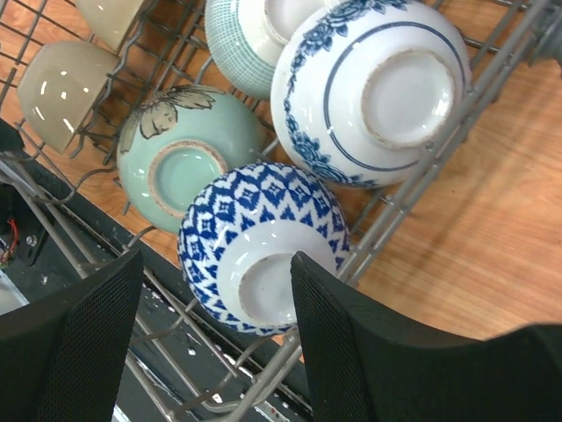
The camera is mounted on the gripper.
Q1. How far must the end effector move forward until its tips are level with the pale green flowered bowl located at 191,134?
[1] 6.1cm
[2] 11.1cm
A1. [2] 11.1cm

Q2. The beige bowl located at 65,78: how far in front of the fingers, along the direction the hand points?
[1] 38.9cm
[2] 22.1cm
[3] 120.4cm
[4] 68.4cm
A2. [2] 22.1cm

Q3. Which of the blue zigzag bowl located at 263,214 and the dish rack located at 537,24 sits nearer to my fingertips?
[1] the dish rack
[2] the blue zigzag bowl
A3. [2] the blue zigzag bowl

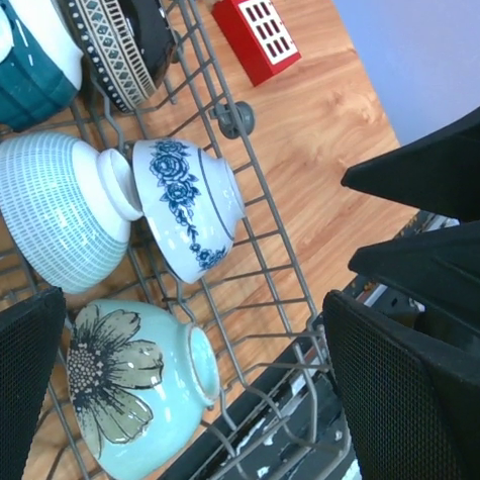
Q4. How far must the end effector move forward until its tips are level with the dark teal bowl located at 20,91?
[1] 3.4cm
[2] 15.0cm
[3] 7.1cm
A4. [2] 15.0cm

